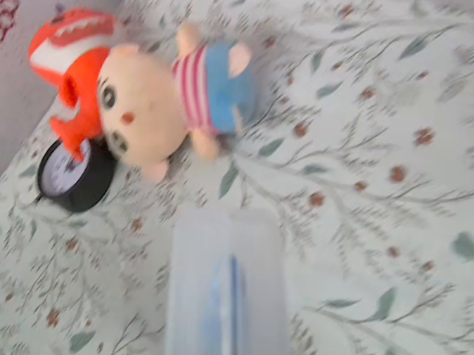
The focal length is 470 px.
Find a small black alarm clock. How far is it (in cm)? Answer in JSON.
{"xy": [74, 184], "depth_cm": 54.0}
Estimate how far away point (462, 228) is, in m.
0.374
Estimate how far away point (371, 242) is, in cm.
40.0
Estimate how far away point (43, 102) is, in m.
0.774
